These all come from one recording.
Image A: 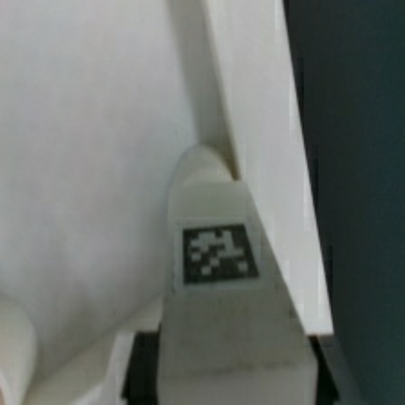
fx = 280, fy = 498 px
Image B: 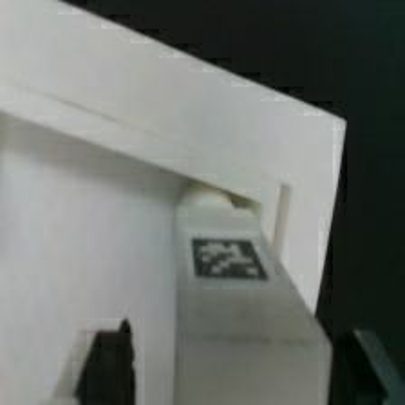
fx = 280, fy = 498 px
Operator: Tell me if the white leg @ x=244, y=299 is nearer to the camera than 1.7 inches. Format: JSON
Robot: {"value": false}
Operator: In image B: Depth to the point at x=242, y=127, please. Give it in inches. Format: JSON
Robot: {"value_in": 4.7}
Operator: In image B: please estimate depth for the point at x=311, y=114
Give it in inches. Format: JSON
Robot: {"value_in": 4.7}
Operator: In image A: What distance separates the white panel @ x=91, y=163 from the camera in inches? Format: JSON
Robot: {"value_in": 5.6}
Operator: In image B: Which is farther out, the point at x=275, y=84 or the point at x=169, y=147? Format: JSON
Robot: {"value": "point at x=275, y=84"}
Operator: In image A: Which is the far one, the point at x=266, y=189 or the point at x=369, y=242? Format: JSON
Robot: {"value": "point at x=369, y=242"}
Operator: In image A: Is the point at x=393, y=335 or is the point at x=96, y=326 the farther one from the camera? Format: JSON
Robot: {"value": "point at x=393, y=335"}
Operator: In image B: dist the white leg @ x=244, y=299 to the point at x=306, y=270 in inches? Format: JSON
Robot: {"value_in": 2.5}
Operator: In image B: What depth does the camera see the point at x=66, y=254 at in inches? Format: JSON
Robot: {"value_in": 5.7}
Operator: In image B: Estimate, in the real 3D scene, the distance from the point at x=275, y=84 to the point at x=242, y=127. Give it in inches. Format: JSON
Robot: {"value_in": 1.5}
